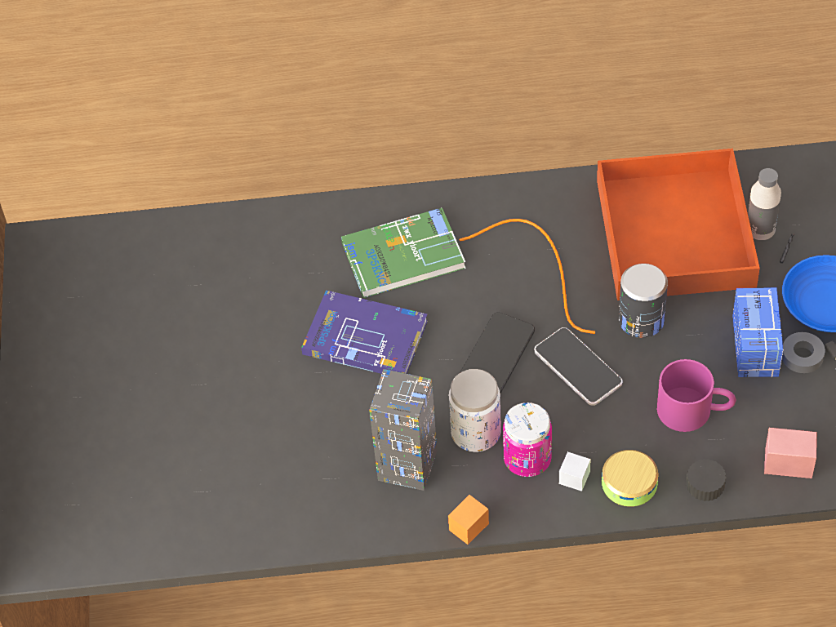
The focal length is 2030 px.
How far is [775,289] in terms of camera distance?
323.2 centimetres

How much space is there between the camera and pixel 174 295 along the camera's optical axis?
3.38 metres

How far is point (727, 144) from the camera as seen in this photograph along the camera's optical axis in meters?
4.57

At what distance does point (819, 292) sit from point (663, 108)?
1399 mm

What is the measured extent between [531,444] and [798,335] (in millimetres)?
500

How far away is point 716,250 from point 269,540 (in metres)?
0.89

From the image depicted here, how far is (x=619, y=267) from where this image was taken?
3.36 m

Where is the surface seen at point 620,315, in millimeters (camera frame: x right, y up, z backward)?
(326, -3, -3271)

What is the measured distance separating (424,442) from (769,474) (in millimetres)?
538

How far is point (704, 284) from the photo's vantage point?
10.863ft

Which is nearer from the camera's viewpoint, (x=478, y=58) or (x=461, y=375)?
(x=461, y=375)

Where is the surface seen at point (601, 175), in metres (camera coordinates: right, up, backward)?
(0.308, 0.231, -3.414)

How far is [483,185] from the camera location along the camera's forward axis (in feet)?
11.42

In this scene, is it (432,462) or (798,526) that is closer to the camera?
(432,462)

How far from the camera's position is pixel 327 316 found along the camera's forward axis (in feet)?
10.87

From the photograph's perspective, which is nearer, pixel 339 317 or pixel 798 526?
pixel 339 317

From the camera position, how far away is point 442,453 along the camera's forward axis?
10.410ft

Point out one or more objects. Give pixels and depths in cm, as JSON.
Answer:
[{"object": "phone", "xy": [578, 366], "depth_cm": 324.7}]
